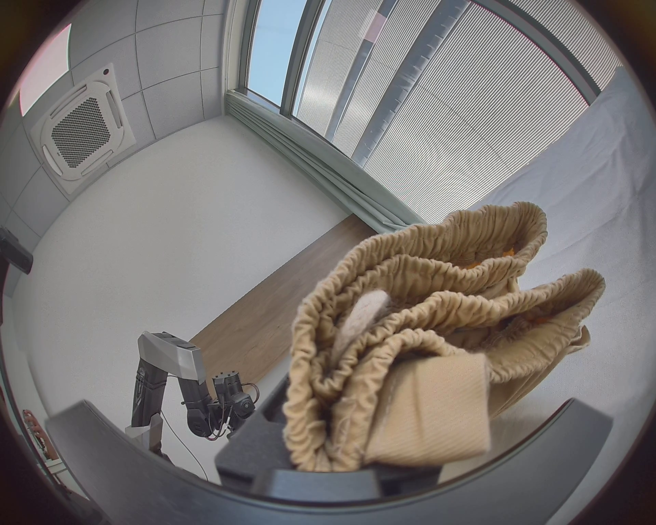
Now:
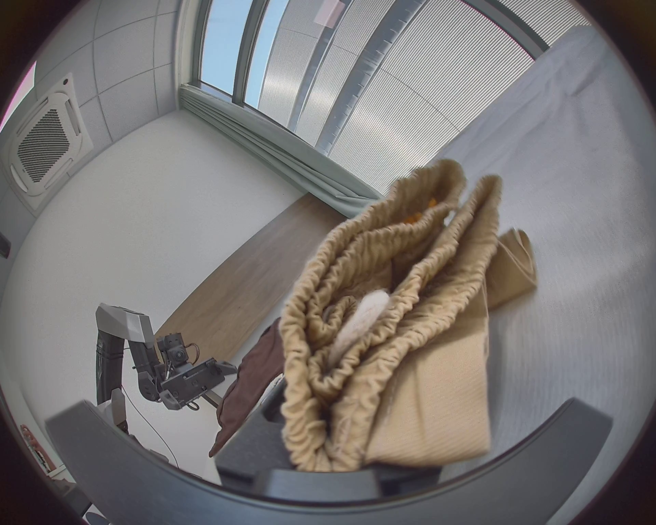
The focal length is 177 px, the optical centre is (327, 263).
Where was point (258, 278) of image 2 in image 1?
[299, 299]
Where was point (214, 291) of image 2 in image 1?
[254, 307]
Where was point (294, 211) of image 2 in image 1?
[338, 232]
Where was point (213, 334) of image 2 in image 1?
[248, 350]
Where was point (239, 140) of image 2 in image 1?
[286, 154]
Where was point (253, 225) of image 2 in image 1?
[297, 243]
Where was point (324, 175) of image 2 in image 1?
[372, 199]
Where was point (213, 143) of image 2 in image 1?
[259, 153]
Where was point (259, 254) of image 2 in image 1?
[302, 275]
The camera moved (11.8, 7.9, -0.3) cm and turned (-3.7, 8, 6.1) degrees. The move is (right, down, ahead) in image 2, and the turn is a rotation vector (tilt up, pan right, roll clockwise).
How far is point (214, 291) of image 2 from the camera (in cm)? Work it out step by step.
Match in image 1: (254, 307)
Lens distortion: too large to triangulate
Estimated depth ≈ 85.6 cm
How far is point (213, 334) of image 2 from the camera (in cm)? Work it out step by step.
Match in image 1: (248, 350)
Lens distortion: too large to triangulate
Estimated depth ≈ 77.0 cm
